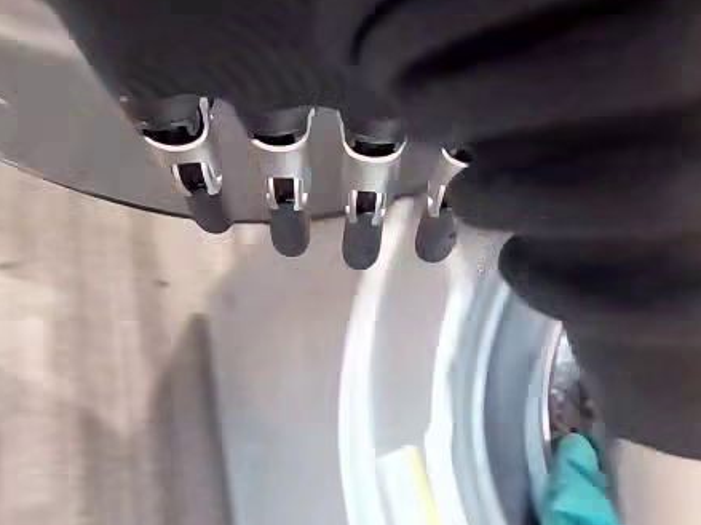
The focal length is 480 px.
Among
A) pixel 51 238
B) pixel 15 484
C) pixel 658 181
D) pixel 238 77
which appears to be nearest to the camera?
pixel 658 181

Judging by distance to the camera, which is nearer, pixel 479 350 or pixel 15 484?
pixel 479 350

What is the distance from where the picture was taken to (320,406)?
37.1 centimetres

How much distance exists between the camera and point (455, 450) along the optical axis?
0.906 ft

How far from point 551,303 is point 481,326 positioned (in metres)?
0.21

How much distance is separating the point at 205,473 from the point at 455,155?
45.0 centimetres

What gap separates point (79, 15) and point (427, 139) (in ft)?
0.18

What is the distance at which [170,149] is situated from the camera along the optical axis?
141mm

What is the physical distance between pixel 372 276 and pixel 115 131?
0.17 meters

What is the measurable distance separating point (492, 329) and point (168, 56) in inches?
9.13

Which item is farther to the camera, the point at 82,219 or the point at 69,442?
the point at 82,219

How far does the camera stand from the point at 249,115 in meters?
0.13

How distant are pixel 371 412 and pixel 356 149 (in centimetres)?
22.3

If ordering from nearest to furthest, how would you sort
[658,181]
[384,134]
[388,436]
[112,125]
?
[658,181], [384,134], [112,125], [388,436]

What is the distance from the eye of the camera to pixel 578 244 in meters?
0.06

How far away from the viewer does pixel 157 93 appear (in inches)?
3.56

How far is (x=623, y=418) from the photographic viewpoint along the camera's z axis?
80 mm

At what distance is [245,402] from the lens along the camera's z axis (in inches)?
18.27

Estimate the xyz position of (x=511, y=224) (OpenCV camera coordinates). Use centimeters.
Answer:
(2.2, -0.5, 6.5)

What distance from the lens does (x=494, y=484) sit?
25.8cm

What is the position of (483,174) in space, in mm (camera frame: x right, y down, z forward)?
(18, -12, 65)

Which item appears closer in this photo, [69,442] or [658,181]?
[658,181]

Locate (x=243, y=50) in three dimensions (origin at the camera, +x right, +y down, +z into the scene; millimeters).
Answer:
(-15, -30, 74)
